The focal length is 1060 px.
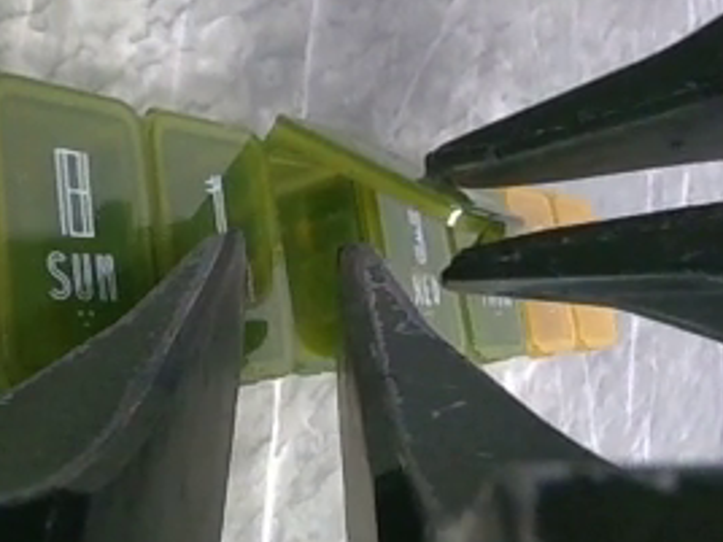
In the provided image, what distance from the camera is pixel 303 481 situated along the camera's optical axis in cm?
22.7

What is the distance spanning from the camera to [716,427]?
502 mm

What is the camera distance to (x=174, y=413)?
8.9 centimetres

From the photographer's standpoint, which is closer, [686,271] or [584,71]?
[686,271]

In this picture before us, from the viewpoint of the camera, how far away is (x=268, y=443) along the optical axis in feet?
0.71

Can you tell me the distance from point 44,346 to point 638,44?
0.32 m

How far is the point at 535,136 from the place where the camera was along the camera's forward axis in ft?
0.52

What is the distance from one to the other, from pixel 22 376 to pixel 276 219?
57 mm

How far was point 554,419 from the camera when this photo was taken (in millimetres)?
339

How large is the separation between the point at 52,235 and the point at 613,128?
7.9 cm

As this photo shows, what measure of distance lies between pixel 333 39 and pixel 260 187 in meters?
0.07

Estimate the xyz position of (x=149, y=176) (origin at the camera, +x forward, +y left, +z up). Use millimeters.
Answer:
(147, 30, 13)

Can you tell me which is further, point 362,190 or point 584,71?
point 584,71

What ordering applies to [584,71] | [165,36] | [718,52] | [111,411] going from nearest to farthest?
[111,411]
[718,52]
[165,36]
[584,71]

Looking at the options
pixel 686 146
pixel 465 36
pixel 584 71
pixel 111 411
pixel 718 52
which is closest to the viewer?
pixel 111 411

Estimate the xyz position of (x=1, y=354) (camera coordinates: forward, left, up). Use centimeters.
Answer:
(12.3, 4.2, -0.9)

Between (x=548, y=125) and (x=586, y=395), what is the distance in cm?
21.9

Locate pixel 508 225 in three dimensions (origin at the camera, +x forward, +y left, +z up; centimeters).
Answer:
(18.1, -2.5, 0.8)

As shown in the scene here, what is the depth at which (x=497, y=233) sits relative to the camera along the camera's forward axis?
0.18 meters

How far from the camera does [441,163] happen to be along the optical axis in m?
0.17

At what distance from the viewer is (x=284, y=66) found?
0.21m

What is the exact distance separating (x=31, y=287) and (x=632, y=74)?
87 millimetres
